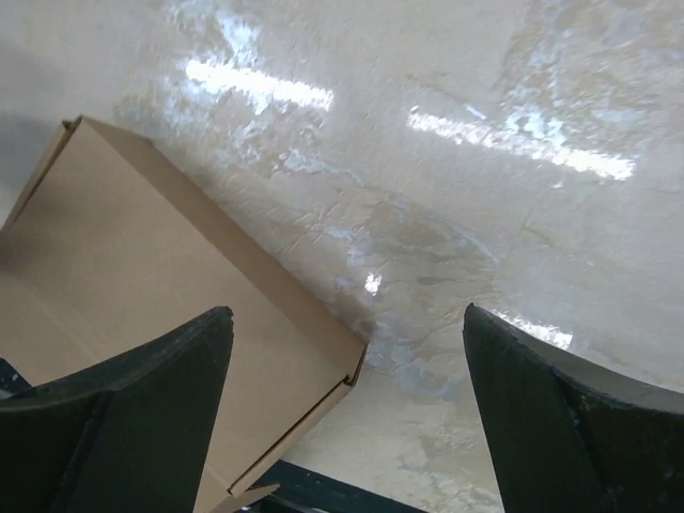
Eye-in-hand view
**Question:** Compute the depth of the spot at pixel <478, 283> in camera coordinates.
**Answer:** 22.2 cm.

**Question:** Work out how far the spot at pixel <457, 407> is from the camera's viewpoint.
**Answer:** Roughly 23.6 cm from the viewpoint.

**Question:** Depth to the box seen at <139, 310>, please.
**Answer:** I'd estimate 20.4 cm.

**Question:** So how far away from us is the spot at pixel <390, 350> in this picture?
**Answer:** The spot at pixel <390, 350> sits about 23.8 cm away.

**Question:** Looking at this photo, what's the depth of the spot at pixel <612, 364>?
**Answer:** Looks like 21.5 cm.

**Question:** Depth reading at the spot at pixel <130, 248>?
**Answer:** Maybe 19.9 cm.

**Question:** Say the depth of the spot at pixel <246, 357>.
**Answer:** I'd estimate 19.8 cm.

